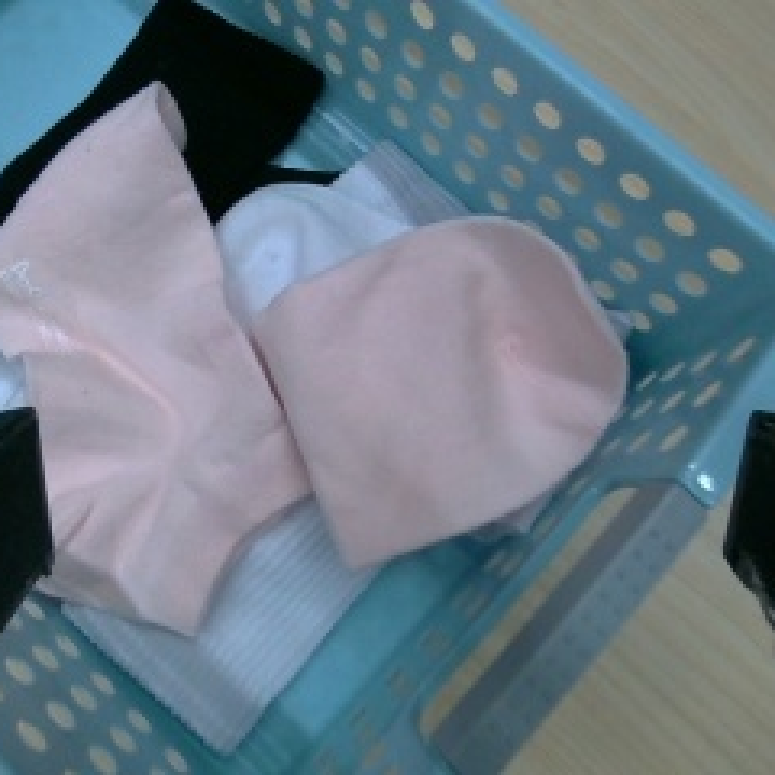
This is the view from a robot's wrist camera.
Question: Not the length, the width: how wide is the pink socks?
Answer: Around 9 cm

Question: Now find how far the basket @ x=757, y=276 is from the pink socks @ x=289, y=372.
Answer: Around 12 cm

